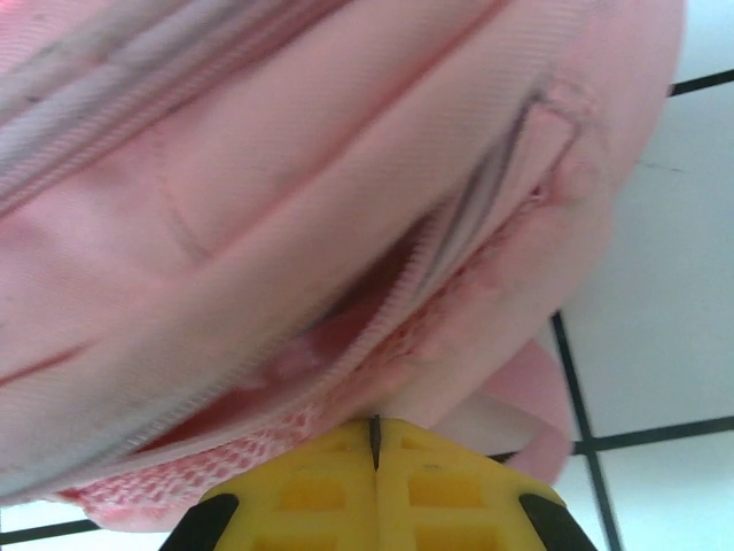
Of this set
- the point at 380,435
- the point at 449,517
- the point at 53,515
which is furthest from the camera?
the point at 53,515

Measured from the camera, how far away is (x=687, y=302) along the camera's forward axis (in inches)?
5.15

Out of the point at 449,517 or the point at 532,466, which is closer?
the point at 449,517

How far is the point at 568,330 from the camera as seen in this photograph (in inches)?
5.32

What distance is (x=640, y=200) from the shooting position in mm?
137

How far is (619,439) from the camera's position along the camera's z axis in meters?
0.129

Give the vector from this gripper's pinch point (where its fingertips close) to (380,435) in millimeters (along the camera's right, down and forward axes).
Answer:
(0, -6, -12)

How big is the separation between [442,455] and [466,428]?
0.066 m

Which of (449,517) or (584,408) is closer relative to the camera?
(449,517)

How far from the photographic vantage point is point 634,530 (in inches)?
4.93

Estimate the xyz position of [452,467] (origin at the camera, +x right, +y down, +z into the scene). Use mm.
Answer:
(13, 29, 70)

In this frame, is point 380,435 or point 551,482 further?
point 551,482

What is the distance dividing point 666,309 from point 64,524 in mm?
205

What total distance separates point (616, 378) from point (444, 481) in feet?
0.282

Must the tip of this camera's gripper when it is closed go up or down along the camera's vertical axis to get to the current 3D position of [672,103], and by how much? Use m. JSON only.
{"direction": "up", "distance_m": 0.089}

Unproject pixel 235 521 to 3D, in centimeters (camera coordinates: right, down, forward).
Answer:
(-1.7, 3.1, 5.7)

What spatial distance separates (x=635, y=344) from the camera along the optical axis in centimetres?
13.1

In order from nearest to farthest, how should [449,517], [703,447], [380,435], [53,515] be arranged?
[449,517] → [380,435] → [703,447] → [53,515]

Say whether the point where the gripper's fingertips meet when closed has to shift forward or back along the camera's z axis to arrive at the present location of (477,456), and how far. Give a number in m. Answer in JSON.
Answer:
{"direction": "back", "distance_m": 0.020}

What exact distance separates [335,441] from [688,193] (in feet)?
0.421

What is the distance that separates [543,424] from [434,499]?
74 millimetres

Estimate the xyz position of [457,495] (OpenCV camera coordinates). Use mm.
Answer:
(14, 34, 71)

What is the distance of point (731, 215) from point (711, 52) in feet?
0.173

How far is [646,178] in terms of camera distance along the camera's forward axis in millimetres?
137

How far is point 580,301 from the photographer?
136 mm

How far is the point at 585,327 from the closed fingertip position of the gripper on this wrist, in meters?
0.078

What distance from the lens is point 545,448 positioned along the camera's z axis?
0.131 metres
